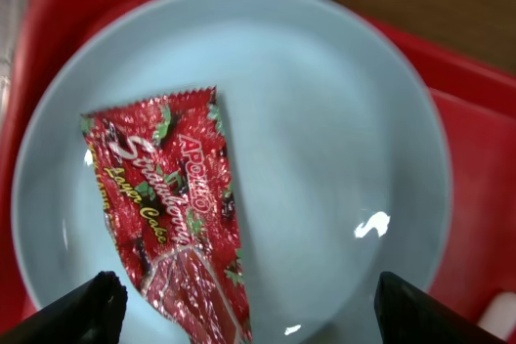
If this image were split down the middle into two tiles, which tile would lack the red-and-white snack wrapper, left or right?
right

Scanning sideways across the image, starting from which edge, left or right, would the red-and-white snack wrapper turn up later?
right

